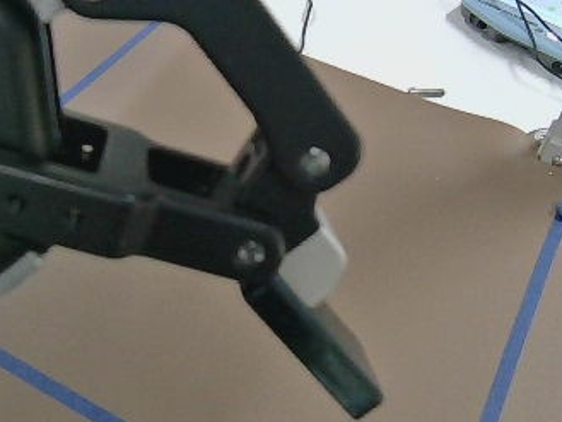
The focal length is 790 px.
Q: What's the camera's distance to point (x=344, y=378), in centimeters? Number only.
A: 17.0
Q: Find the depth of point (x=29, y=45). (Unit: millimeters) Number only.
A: 122
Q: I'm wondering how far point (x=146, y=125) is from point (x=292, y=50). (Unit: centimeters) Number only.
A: 52.2
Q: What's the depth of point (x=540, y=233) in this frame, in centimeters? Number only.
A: 60.9
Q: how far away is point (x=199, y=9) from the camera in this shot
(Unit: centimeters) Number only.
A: 12.9
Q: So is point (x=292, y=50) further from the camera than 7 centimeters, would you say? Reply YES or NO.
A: YES.
